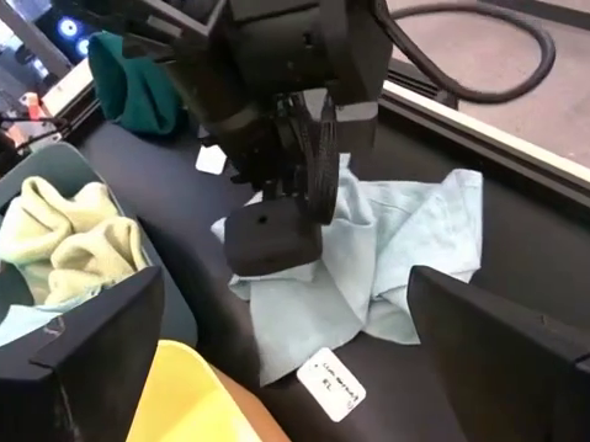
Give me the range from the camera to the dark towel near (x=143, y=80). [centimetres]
About 48.5 cm from the camera.
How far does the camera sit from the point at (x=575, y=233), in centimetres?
Roughly 32.3 cm from the viewpoint.
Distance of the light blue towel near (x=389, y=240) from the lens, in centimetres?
It's about 35.6 cm away.
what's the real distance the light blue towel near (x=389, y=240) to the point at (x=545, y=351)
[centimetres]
Somewhere around 29.0 cm.
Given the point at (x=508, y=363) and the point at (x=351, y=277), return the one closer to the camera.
The point at (x=508, y=363) sits closer.
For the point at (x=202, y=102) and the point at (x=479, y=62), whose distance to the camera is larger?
The more distant is the point at (x=479, y=62).
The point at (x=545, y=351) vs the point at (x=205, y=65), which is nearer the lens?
Pretty sure it's the point at (x=545, y=351).
